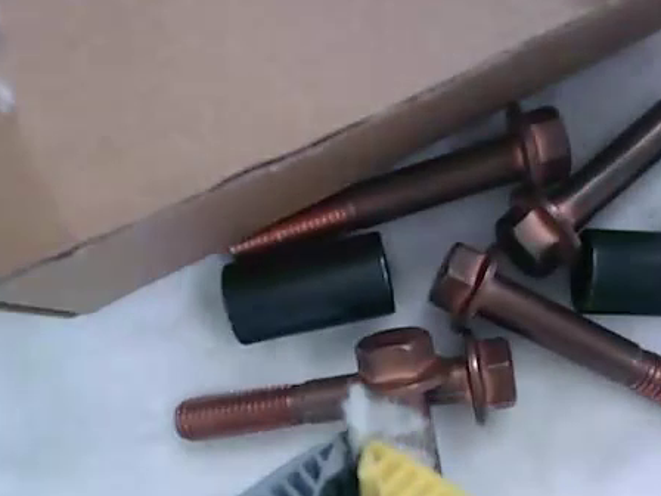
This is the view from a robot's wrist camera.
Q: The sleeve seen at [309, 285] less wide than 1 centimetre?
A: no
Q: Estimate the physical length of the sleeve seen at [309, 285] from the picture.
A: 3.7 centimetres
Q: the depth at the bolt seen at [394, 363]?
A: 14.3 centimetres
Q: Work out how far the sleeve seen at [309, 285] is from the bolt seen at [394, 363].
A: 2.6 centimetres
